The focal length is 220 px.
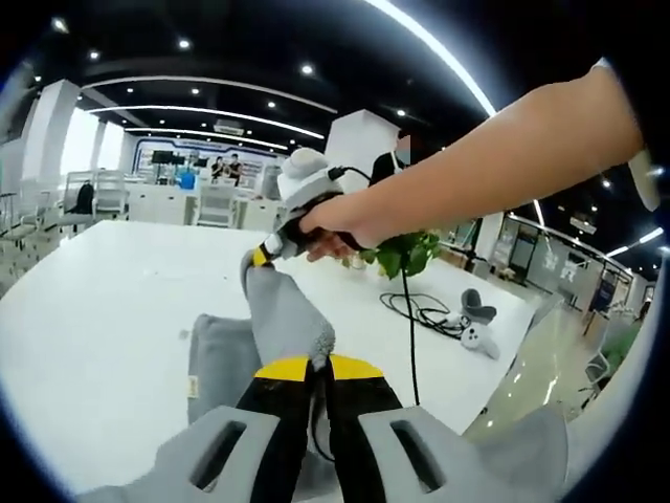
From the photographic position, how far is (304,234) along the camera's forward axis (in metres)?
0.291

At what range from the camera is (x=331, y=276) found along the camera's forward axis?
0.788m

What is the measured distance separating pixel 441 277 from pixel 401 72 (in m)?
2.842

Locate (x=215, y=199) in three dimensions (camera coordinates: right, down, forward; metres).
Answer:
(-1.381, -0.691, 2.439)

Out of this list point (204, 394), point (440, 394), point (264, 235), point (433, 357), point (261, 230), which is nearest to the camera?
point (204, 394)

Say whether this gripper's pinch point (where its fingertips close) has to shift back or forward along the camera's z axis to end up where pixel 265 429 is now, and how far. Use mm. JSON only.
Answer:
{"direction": "back", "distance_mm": 75}

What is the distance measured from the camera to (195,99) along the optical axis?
3374 millimetres

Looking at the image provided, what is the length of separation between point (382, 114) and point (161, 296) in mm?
4309

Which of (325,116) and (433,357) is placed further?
(325,116)

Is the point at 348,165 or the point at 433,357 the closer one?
the point at 433,357

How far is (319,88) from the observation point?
3011 mm

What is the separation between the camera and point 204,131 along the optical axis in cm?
493.0

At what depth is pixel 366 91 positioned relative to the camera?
285.6cm

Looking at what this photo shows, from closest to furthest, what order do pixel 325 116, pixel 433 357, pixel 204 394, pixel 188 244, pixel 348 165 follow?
1. pixel 204 394
2. pixel 433 357
3. pixel 188 244
4. pixel 348 165
5. pixel 325 116

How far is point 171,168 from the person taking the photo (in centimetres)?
441.0

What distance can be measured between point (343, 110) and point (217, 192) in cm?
286.6

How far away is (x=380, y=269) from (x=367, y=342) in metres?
0.361

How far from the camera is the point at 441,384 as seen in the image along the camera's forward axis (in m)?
0.335

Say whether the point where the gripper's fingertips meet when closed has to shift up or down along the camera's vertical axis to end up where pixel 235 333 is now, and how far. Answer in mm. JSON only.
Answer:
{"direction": "down", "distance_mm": 92}

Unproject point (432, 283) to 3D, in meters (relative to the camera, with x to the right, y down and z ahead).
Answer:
(0.518, 0.136, 0.997)

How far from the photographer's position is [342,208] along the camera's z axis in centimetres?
23.6

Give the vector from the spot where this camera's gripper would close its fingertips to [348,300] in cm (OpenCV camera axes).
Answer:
(6.2, 7.7, 50.5)

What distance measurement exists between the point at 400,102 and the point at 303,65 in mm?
1673

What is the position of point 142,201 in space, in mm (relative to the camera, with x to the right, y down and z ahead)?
(-2216, -648, 1930)

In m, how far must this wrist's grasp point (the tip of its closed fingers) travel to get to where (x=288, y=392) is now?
0.053

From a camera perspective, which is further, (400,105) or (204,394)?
(400,105)

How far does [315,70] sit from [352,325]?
3.624m
